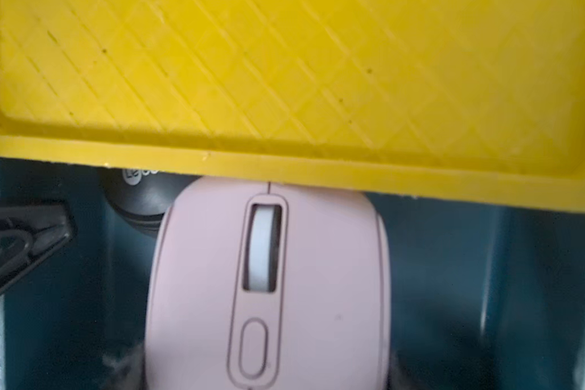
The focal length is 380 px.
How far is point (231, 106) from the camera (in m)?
0.10
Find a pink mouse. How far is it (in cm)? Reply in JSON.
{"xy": [269, 283], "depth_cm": 9.1}
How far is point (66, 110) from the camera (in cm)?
11.3
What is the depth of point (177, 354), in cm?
8.7
